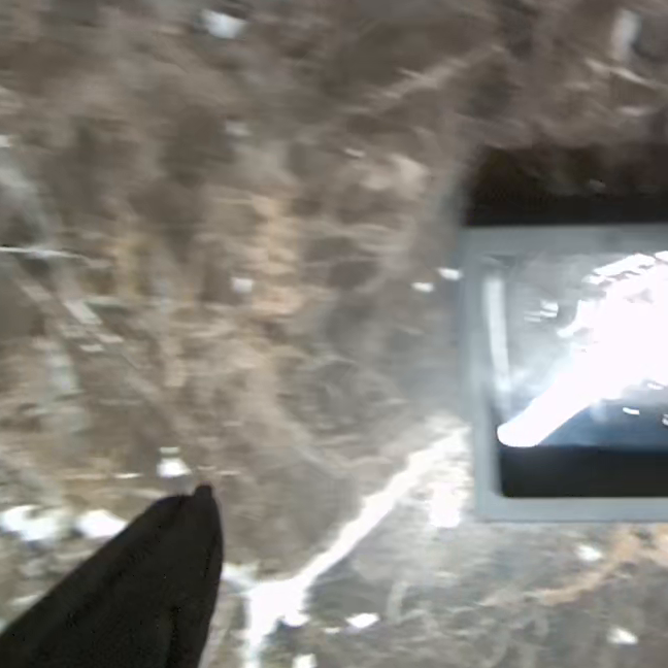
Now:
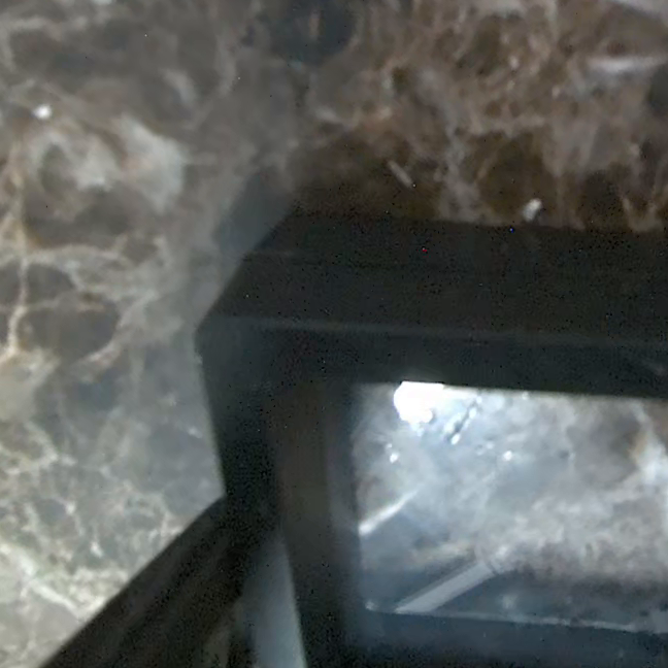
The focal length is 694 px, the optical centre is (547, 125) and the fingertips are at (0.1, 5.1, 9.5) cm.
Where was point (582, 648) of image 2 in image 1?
[640, 437]
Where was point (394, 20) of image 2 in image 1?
[530, 97]
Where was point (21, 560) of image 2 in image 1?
[298, 432]
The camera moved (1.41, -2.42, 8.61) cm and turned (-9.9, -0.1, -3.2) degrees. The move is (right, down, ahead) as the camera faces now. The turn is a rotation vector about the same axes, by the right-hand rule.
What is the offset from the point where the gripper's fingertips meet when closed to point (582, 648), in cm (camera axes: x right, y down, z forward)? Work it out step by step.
Same point in image 1: (640, 437)
Lens distortion: small
With the camera's turn undone = (640, 437) rotated by (9.9, 0.1, 3.2) degrees = (622, 306)
Disparity in y = 306 - 648 = -342 px
Pixels from centre = 306 - 125 = 181 px
Depth = (focal length * move down - pixels from centre * move ahead) / disparity = (694 * (-2.42) - 181 * 8.61) / (-342) = (-1679.48 - 1558.41) / (-342) = -3237.89 / (-342) = 9.5 cm
Right of the camera: about 0.5 cm
Down from the camera: about 6.7 cm
From the fingertips = (right, down, depth) - fingertips = (0.5, 6.7, 9.5) - (0.1, 5.1, 9.5) = (0.4, 1.6, 0.0) cm
Between the fingers? maybe
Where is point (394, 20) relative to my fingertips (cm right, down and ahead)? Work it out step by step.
Same point in image 1: (530, 97)
Lens distortion: small
With the camera's turn undone = (530, 97) rotated by (9.9, 0.1, 3.2) degrees = (536, -26)
Disparity in x = 536 - 394 = 142 px
Pixels from centre = 536 - 547 = -11 px
Depth = (focal length * move right - pixels from centre * move ahead) / disparity = (694 * 1.41 - (-11) * 8.61) / 142 = (978.54 - (-94.71)) / 142 = 1073.25 / 142 = 7.6 cm
Right of the camera = (x - centre x) * depth / focal length = (394 - 547) * 7.6 / 694 = -1.7 cm
Down from the camera = (y - centre y) * depth / focal length = (20 - 125) * 7.6 / 694 = -1.1 cm
From the fingertips = (right, down, depth) - fingertips = (-1.7, -1.1, 7.6) - (0.1, 5.1, 9.5) = (-1.8, -6.2, -1.9) cm
Between the fingers? no
